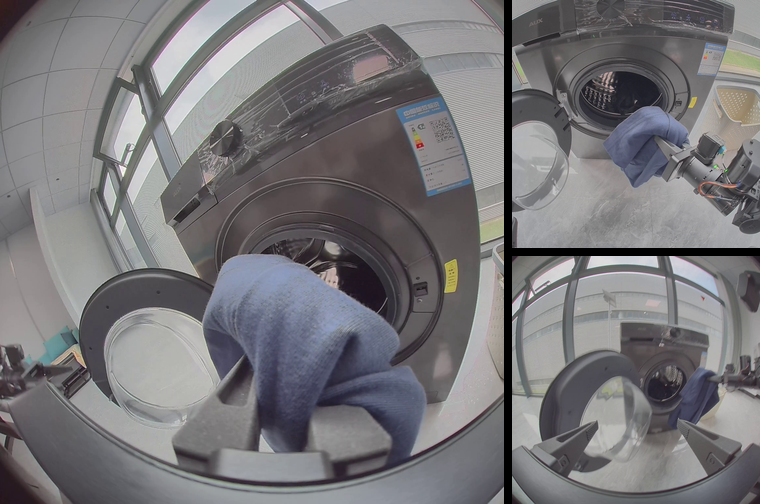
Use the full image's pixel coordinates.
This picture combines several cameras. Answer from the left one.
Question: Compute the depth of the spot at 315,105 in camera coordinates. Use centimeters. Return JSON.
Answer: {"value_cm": 15}

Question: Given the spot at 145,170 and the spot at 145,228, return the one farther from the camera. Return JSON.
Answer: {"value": "spot at 145,228"}

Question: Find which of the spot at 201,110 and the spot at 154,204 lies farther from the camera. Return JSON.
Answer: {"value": "spot at 154,204"}

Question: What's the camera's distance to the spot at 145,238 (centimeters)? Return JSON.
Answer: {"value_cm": 240}

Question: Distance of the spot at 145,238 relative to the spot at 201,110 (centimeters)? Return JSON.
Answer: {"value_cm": 199}

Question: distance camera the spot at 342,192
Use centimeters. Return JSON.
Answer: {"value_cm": 19}

